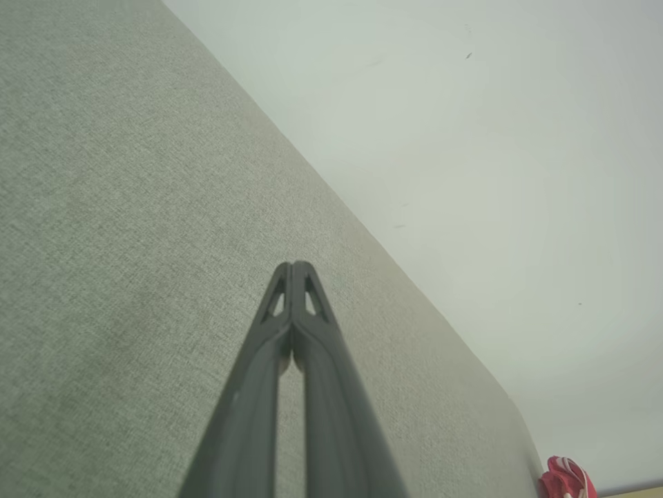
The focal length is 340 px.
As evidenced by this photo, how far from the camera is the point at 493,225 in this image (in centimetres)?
66.8

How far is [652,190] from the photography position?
60.5 centimetres

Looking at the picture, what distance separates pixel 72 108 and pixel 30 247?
10.9 centimetres

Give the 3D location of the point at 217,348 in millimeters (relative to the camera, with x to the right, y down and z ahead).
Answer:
(-65, 58, 185)

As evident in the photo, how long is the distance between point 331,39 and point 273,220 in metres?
0.368

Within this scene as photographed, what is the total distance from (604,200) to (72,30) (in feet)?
2.582

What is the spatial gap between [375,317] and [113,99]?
316 mm

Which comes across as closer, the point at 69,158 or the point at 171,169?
the point at 69,158

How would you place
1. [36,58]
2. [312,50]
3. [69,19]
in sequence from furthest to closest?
[312,50] → [69,19] → [36,58]

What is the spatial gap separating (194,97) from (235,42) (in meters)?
0.261

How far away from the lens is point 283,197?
0.358 meters

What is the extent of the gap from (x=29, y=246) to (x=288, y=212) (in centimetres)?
23.5

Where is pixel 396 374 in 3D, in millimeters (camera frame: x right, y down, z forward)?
(66, 129, 348)

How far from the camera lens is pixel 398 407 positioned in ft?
1.032

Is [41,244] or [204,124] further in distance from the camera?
[204,124]

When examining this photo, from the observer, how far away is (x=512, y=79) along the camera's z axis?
54.5 centimetres

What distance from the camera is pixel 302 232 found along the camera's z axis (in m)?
0.349

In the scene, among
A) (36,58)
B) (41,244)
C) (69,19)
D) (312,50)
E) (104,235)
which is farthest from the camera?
(312,50)

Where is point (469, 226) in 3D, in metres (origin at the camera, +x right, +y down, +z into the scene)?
(0.259, -0.042, 0.672)

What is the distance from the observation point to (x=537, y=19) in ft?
1.638

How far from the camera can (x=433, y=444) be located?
1.090ft

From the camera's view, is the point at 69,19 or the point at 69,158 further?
the point at 69,19

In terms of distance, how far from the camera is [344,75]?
549 millimetres
